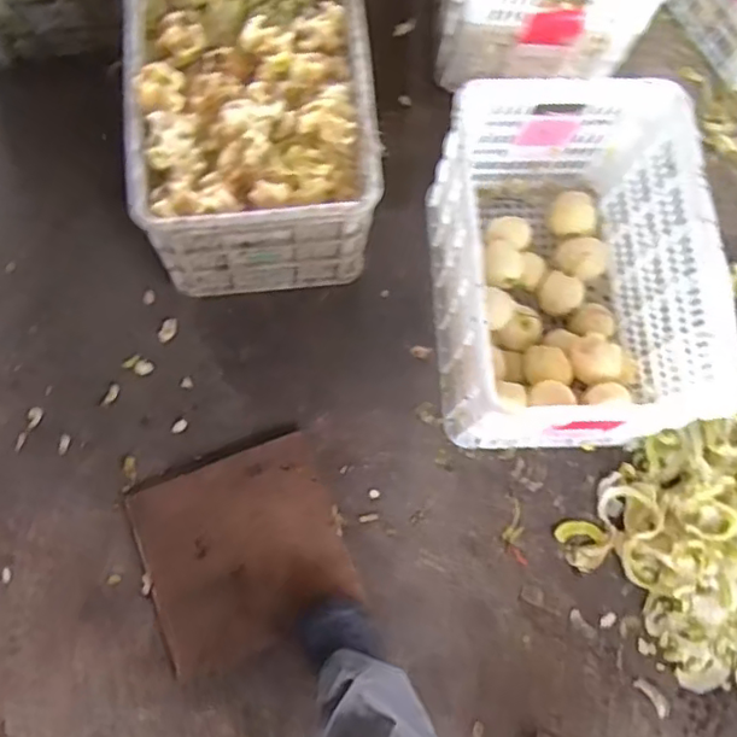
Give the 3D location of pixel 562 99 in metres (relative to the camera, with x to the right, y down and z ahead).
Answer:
(0.304, -0.423, 1.104)

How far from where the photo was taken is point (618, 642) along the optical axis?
1.139 m

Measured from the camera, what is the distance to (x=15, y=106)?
51.60 inches

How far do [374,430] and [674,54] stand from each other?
971mm

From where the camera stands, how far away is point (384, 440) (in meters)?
1.198

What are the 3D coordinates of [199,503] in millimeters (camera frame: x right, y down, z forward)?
(-276, 220, 1131)

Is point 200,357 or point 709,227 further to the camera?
point 200,357

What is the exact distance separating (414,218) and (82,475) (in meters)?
0.720

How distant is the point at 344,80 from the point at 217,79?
0.650 ft

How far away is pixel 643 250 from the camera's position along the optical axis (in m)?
1.183

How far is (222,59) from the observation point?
3.426 feet

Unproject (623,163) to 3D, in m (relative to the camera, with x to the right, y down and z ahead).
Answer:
(0.438, -0.355, 1.220)

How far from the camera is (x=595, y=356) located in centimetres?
113.1

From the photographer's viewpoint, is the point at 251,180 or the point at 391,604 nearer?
the point at 251,180

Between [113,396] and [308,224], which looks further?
[113,396]

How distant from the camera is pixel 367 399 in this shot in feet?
4.001

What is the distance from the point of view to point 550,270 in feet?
3.993

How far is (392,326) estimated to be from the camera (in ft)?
4.058

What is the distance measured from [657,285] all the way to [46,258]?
1.051 metres

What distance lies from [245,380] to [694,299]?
723 millimetres

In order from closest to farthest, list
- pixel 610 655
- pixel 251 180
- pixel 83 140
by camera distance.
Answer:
pixel 251 180 → pixel 610 655 → pixel 83 140

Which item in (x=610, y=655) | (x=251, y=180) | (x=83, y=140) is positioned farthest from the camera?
(x=83, y=140)

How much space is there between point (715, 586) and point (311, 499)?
657mm
